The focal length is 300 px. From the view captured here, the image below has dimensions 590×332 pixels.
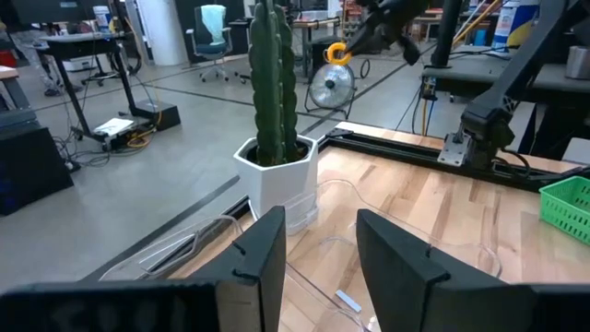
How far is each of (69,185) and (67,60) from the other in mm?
1256

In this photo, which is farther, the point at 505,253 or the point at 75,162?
the point at 75,162

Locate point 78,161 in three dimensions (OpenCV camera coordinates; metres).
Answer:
(-2.004, -0.064, 2.708)

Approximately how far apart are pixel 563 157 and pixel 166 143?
299.4cm

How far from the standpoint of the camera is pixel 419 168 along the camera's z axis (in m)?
0.701

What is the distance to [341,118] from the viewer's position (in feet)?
11.043

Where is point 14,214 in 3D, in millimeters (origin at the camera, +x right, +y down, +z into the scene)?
(-1970, 317, 2056)

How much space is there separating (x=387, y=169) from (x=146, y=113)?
321.7 cm

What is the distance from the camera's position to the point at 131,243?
1.778m

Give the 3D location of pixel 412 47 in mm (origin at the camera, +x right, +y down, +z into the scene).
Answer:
(205, -217, 530)

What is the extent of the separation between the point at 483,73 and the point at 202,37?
192.10 inches

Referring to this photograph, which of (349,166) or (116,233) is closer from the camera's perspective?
(349,166)

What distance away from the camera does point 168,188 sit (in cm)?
228.5

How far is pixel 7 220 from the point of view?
1996mm

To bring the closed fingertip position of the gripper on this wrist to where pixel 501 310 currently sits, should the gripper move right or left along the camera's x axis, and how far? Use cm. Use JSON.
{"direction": "right", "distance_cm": 1.9}

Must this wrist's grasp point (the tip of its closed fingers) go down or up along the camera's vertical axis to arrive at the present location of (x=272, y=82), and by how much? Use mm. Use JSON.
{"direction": "up", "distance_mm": 144}

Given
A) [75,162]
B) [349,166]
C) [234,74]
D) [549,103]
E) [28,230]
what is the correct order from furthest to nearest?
[234,74] → [75,162] → [28,230] → [549,103] → [349,166]

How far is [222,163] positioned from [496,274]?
92.93 inches

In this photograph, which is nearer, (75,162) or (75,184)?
(75,184)

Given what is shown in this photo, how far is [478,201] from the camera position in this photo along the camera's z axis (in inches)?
22.97

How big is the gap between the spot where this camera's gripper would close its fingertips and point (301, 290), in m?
0.346

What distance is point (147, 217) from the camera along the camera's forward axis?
1.986m

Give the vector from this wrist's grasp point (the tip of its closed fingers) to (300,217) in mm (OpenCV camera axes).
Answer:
(-6, 64, 408)

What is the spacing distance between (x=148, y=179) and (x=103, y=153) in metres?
0.818

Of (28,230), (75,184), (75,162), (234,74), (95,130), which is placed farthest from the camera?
(234,74)

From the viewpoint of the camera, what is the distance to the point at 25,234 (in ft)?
6.109

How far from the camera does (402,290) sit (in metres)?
0.071
